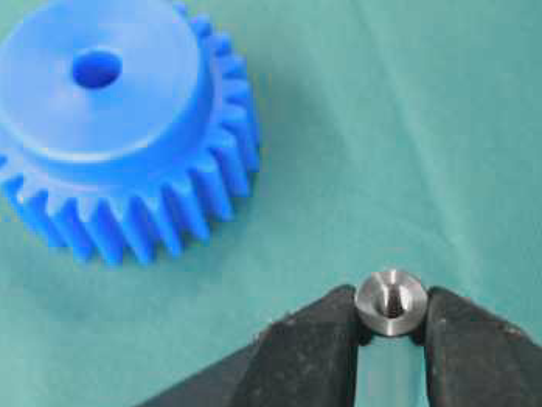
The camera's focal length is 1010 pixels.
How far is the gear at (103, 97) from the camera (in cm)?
28.7
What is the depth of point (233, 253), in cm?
30.2
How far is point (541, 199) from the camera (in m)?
0.31
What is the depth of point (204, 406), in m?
0.10
